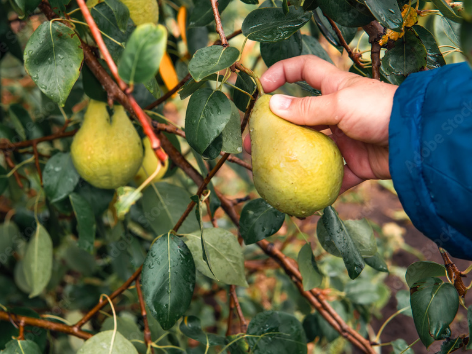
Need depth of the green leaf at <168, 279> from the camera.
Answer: about 44.4 cm
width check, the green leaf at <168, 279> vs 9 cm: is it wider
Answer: no
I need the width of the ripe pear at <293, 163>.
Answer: about 6.4 cm
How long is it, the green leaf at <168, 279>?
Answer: about 7.4 cm
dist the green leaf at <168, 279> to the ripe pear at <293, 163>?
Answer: about 12.9 cm
